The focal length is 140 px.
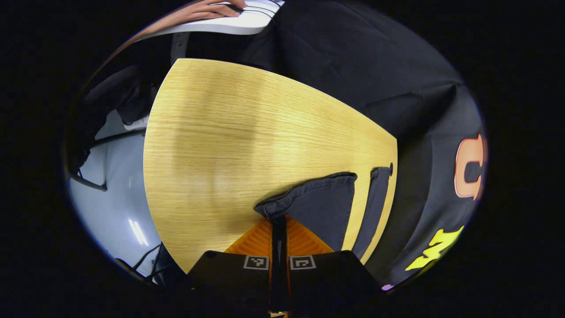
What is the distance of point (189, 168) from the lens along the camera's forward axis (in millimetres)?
104

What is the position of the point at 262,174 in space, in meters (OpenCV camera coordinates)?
(-0.021, 0.014, 0.144)

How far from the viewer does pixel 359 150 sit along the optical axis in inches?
10.06

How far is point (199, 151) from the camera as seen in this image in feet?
0.357

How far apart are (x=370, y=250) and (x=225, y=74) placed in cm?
83.4

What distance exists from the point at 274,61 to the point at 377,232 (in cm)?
108.6

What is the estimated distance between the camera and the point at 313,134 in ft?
0.600

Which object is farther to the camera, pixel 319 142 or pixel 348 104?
pixel 348 104

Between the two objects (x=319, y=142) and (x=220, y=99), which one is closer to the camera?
(x=220, y=99)

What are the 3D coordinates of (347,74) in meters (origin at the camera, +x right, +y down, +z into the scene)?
(0.311, -0.478, 0.501)

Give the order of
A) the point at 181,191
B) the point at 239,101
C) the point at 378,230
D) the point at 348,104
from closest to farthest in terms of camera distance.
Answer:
the point at 181,191
the point at 239,101
the point at 378,230
the point at 348,104

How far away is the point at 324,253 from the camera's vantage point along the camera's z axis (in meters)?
0.069

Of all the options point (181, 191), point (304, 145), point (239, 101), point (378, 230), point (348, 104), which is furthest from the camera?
point (348, 104)

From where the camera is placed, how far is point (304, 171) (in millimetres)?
175

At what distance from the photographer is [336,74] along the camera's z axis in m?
0.528

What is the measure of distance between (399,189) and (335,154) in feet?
1.885

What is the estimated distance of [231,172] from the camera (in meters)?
0.126

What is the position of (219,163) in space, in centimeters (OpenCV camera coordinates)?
(-5.8, 0.2, 11.9)

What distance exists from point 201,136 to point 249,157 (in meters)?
0.053

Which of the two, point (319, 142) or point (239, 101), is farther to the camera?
point (319, 142)

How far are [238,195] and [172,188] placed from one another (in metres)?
0.065

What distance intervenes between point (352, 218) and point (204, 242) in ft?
0.921

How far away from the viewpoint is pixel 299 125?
0.555 feet
